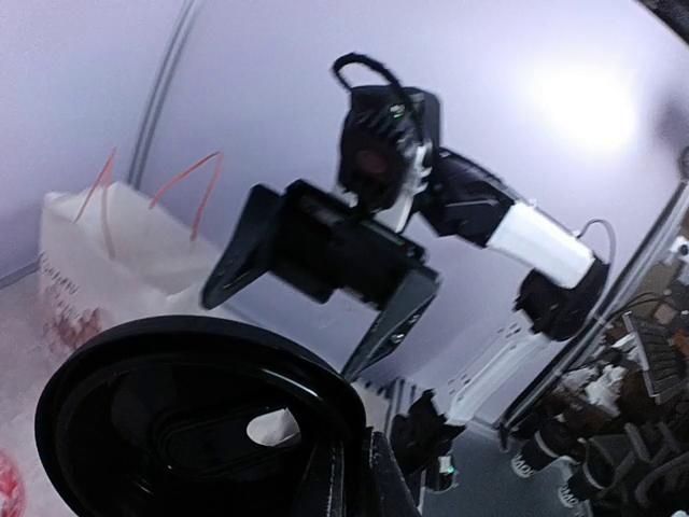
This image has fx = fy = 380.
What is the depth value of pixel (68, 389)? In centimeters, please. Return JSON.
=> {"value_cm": 7.2}
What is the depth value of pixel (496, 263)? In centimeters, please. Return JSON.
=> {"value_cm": 68.4}
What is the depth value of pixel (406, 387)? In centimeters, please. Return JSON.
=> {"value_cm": 80.1}
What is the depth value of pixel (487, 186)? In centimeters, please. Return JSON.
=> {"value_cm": 33.2}
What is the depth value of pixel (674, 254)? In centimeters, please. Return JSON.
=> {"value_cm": 57.1}
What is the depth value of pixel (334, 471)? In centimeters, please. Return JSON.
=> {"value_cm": 7.3}
